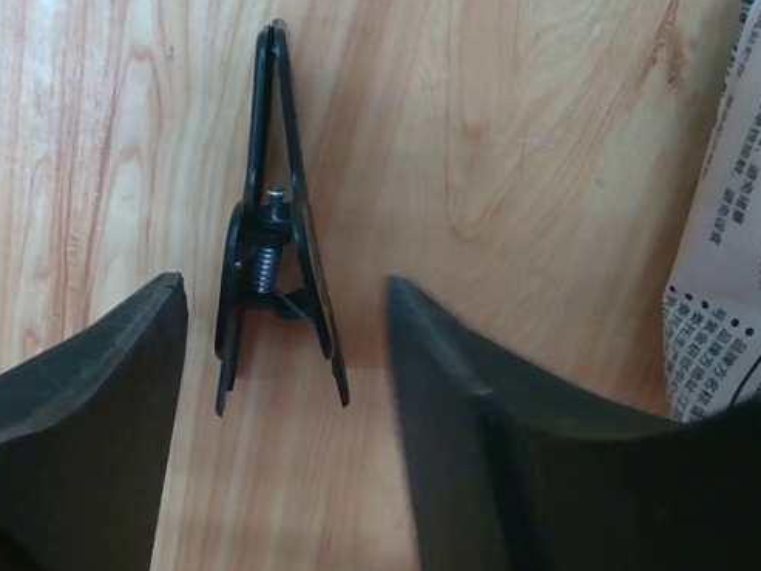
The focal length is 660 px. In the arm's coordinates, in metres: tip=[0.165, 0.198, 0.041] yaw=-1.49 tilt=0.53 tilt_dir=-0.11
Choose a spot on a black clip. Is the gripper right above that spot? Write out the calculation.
Black clip: pixel (269, 224)
Where the gripper would land: (258, 270)
Offset right in the image ≈ 0.003 m
Offset up in the image ≈ 0.012 m
Image right, in the arm's axes = (cos(yaw), sin(yaw)) = (cos(-1.49), sin(-1.49)) = (0.081, -0.997)
Image up, in the arm's axes = (-sin(yaw), cos(yaw)) = (0.997, 0.081)
Move = offset right × image right + offset up × image up = 0.003 × (0.081, -0.997) + 0.012 × (0.997, 0.081) = (0.012, -0.002) m
Goal = tip + move = (0.165, 0.198) + (0.012, -0.002) = (0.177, 0.196) m
Distance to move = √(0.012² + (-0.002)²) = 0.012 m
Lined up (within 0.02 m)? 0.012 < 0.02, so yes
